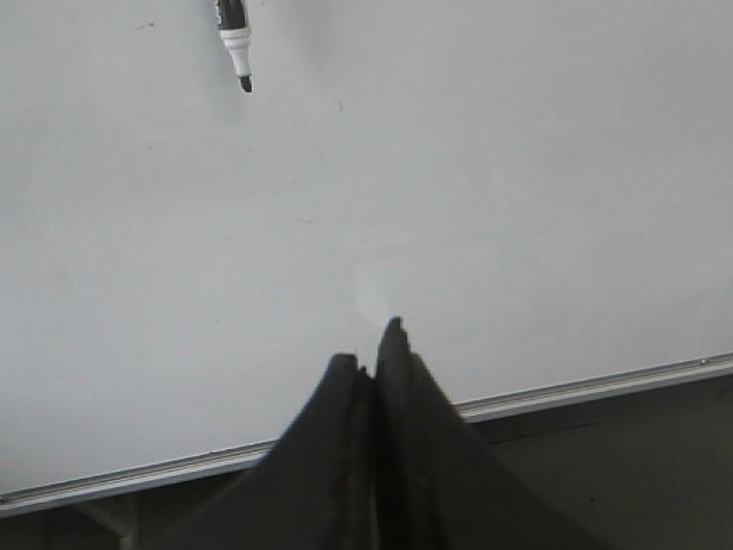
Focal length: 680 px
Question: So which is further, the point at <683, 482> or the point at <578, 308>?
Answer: It's the point at <683, 482>.

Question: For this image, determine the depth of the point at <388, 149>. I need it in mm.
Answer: Close to 386 millimeters.

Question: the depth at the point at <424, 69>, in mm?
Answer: About 368 millimeters from the camera.

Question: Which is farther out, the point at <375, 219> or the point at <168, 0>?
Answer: I think the point at <375, 219>.

